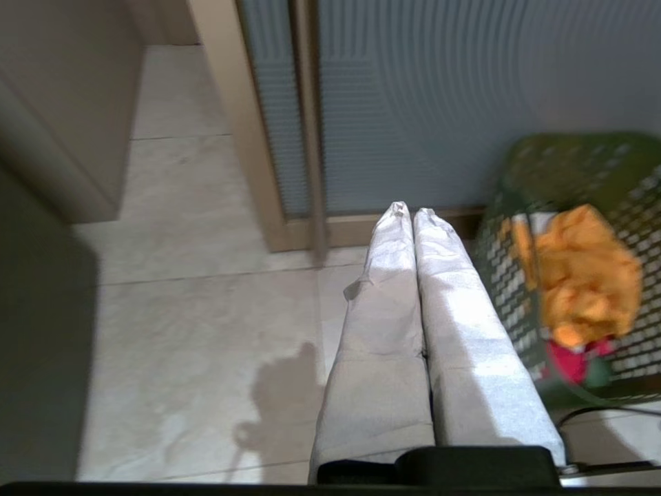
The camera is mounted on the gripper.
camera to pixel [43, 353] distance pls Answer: approx. 67.7 centimetres
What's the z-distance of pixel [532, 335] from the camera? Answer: approx. 55.5 centimetres
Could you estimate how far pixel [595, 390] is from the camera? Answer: approx. 75.5 centimetres
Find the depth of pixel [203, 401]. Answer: approx. 77.8 centimetres
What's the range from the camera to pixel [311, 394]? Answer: approx. 77.9 centimetres
